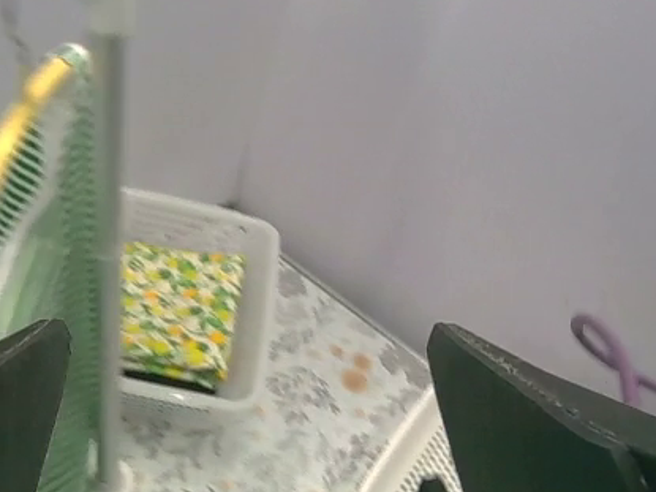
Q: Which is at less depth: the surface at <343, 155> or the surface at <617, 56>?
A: the surface at <617, 56>
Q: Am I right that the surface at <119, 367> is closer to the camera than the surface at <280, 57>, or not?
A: yes
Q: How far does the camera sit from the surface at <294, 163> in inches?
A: 39.9 inches
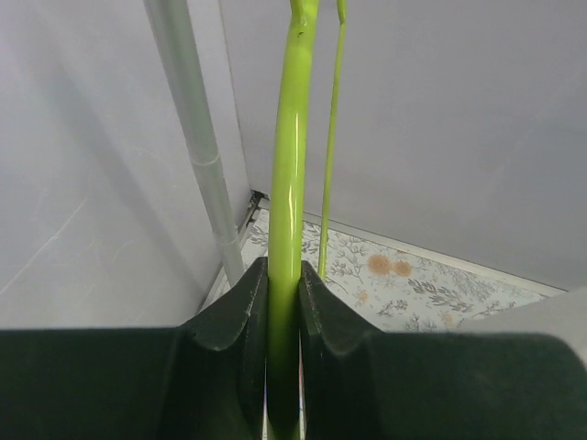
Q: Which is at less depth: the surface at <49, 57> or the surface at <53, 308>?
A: the surface at <49, 57>
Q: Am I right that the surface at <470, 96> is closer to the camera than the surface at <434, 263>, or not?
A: yes
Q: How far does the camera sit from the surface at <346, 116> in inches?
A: 19.2 inches
